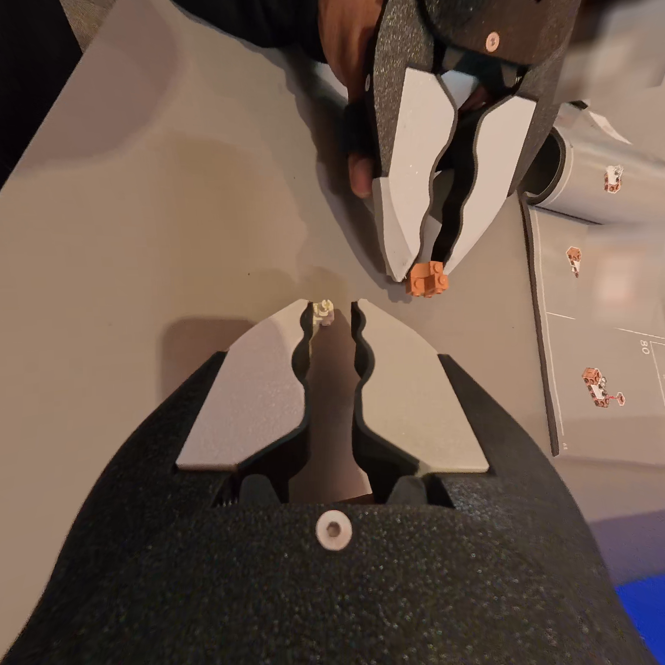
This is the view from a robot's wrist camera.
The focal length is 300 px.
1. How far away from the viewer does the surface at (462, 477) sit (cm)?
6.3 cm.
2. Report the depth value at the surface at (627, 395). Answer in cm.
21.1 cm.
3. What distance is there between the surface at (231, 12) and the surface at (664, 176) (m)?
0.341 m.
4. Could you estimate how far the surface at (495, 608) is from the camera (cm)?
4.3 cm.
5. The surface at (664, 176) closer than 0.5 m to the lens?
Yes.
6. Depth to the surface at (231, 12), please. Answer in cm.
19.8 cm.
